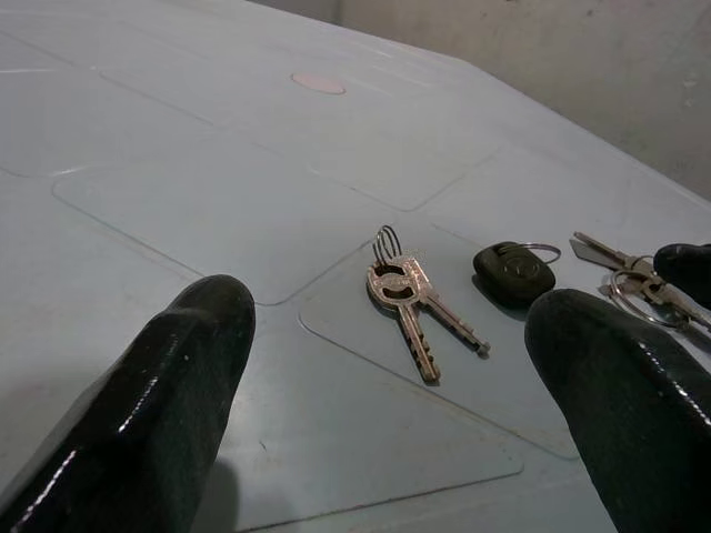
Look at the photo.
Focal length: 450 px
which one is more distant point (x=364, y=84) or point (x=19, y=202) point (x=364, y=84)
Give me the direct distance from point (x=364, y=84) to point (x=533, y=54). 56.7 cm
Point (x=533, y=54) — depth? 86.5 cm
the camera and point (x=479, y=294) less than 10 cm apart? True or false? false
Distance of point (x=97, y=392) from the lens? 6.0 cm
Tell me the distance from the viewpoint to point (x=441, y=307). 18.7 cm
